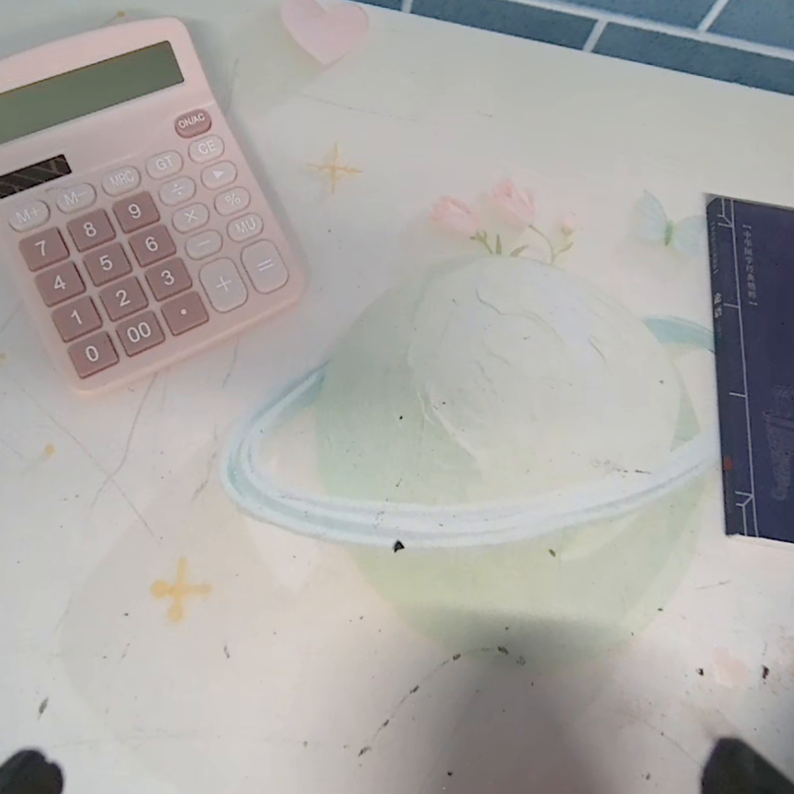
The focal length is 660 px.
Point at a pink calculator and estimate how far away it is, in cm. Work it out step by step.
Location: (152, 256)
Edge pixels: (47, 44), (195, 351)
Size in the image = √((195 - 47)² + (351 - 44)²) = 341 px
Physical size ≈ 14.7 cm
Depth = focal length × physical size / size in the image = 660 × 14.7 / 341 = 28.5 cm
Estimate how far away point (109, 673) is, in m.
0.262
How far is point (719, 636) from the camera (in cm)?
30.8
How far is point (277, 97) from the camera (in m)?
0.364
